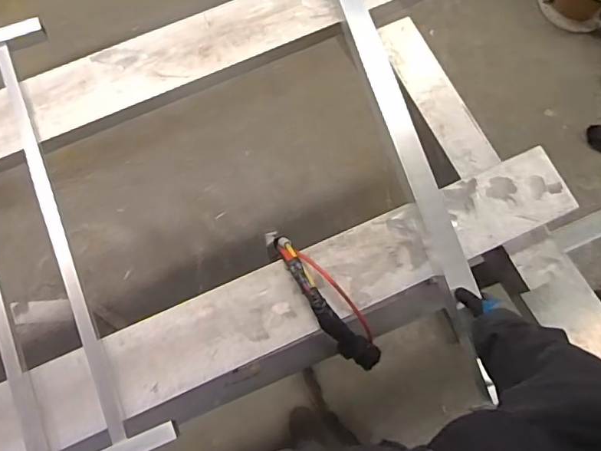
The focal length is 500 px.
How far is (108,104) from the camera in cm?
101.0

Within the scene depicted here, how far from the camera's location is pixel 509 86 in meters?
2.187

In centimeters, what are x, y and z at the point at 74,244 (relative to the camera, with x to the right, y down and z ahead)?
(-73.8, 6.1, 160.7)

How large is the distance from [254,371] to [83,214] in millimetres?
885

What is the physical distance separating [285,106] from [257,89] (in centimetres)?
13.8

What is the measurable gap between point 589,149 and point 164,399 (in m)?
1.674

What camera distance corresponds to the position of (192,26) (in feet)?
3.531

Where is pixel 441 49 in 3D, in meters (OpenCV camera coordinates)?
(0.527, -0.659, 1.869)

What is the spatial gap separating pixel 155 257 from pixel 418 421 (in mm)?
988

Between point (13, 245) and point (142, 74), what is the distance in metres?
0.812

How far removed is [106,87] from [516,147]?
4.793 ft

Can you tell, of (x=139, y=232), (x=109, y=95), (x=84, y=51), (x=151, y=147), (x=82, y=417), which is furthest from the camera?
(x=84, y=51)

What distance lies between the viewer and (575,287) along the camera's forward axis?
1.093 m

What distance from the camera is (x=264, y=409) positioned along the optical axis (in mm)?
1512

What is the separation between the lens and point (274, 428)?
149.3cm

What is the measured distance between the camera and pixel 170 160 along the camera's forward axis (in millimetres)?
1992

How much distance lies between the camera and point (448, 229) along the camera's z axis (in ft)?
3.007

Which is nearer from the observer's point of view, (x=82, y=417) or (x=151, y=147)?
(x=82, y=417)

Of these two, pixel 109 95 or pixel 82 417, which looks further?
pixel 109 95

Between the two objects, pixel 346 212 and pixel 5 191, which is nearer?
pixel 5 191

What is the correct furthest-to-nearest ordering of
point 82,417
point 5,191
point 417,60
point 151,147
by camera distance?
point 151,147, point 5,191, point 417,60, point 82,417

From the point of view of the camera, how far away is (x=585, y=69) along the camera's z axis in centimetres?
182.3

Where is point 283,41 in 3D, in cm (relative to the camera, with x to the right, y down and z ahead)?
(-3.8, -39.8, 107.6)
